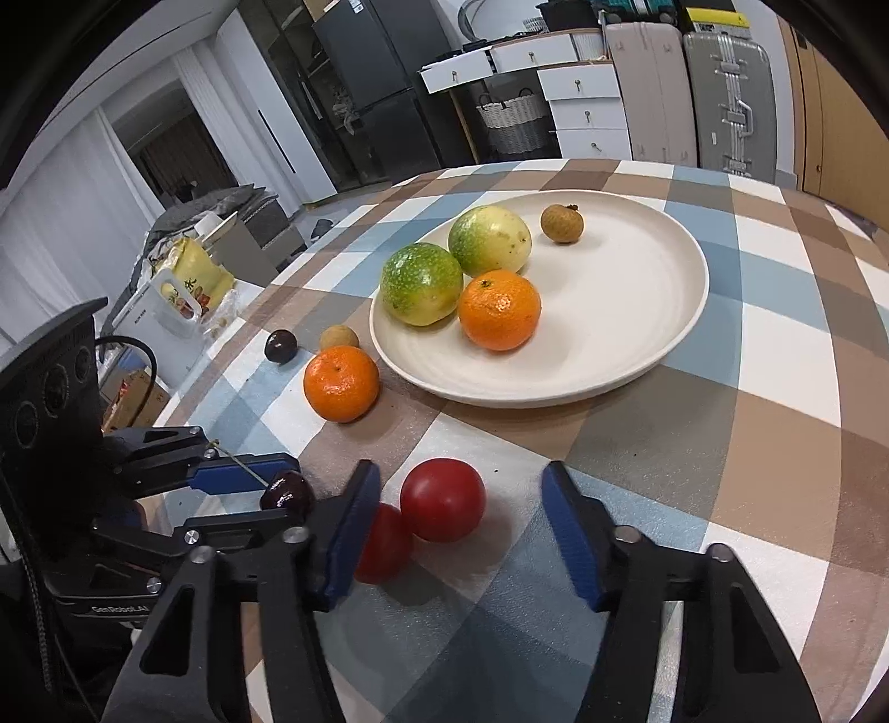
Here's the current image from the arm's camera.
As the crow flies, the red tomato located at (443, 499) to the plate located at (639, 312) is 14.7 centimeters.
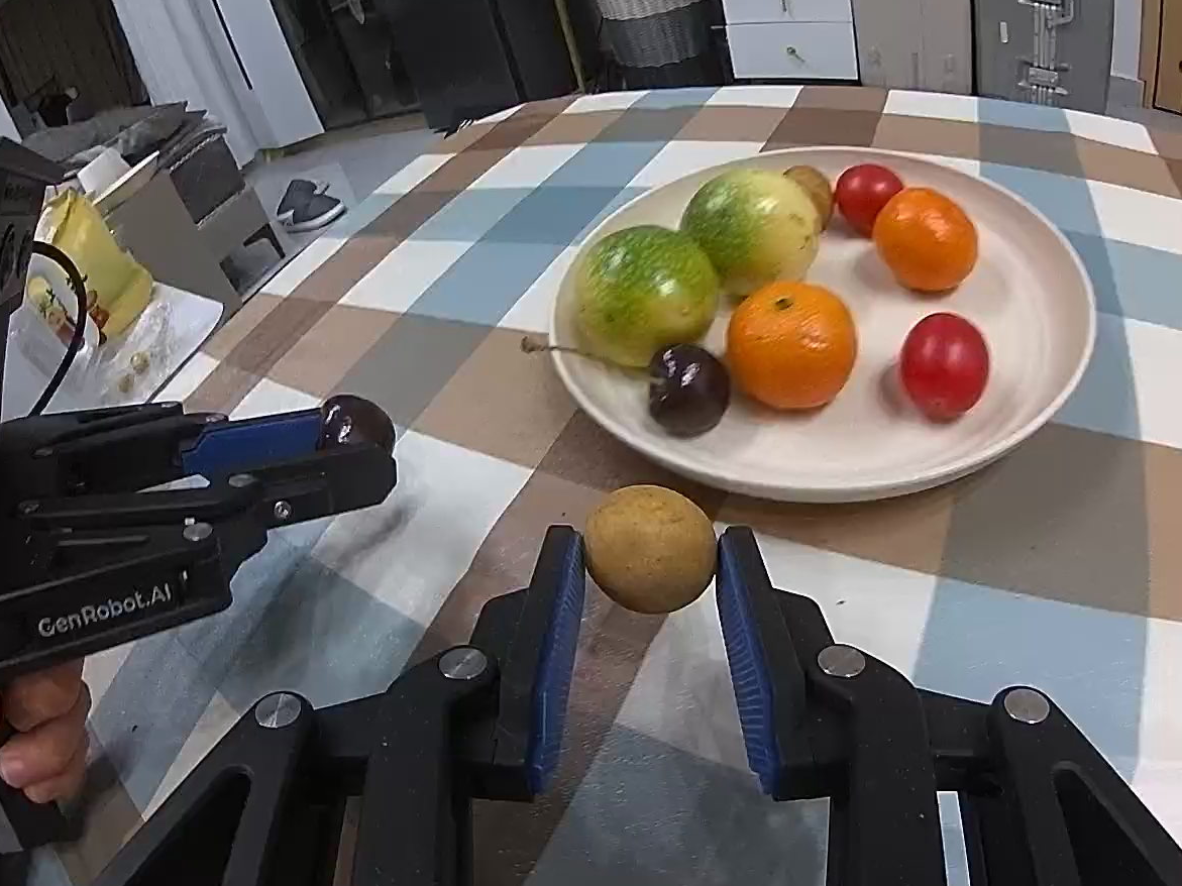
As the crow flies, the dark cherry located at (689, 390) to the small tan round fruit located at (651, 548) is 9.2 centimeters.
